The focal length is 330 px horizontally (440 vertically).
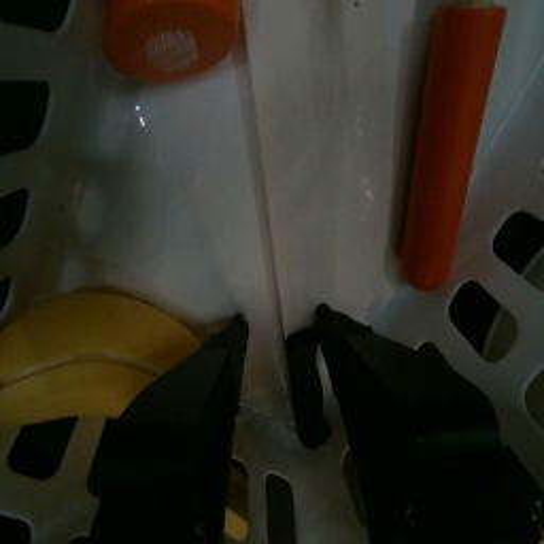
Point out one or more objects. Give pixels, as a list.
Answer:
- long orange-red handle (447, 151)

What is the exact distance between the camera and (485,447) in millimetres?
71

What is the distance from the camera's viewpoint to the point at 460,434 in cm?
7.1
